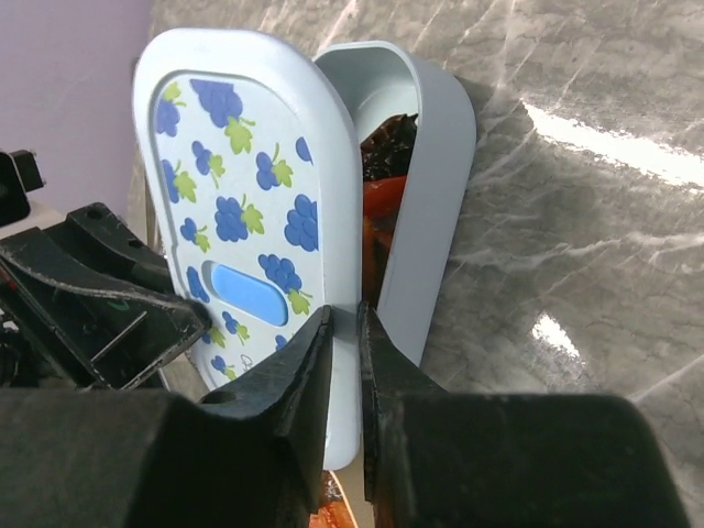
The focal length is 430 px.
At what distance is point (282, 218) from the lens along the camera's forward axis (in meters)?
0.14

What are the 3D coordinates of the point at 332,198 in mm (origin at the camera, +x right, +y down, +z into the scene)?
(-8, -18, 124)

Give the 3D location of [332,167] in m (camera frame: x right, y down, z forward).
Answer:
(-0.008, -0.026, 0.121)

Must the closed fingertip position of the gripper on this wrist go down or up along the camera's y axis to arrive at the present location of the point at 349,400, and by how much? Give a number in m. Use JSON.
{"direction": "down", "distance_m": 0.035}

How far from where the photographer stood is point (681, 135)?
0.446ft

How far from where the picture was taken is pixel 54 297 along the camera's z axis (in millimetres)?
223

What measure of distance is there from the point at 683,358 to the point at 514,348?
5.9cm

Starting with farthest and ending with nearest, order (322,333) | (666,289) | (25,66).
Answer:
1. (25,66)
2. (666,289)
3. (322,333)

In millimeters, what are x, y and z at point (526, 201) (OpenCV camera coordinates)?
(68, -24, 176)

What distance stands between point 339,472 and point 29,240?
0.20 m

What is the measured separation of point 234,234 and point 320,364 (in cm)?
7.3

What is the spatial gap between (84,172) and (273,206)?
2.183 ft

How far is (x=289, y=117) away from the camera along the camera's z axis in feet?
0.40

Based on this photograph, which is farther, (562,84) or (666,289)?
(562,84)

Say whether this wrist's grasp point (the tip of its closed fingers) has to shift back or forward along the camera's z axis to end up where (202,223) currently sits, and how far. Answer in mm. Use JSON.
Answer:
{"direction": "forward", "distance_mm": 19}

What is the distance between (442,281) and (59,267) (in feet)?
0.63

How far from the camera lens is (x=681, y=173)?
136mm

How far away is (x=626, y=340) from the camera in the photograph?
0.486 ft

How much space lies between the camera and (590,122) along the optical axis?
157 mm

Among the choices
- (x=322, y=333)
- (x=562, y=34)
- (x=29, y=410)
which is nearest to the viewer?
(x=29, y=410)

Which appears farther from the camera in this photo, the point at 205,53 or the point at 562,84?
the point at 562,84

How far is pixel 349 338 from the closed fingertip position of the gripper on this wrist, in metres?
0.008

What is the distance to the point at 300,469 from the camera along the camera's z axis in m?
0.08

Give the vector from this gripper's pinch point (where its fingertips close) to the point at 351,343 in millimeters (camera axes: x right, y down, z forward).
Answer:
(2, 10, 1)

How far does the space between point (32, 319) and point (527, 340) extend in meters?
0.25

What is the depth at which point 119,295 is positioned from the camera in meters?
0.21

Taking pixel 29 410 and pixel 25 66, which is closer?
pixel 29 410
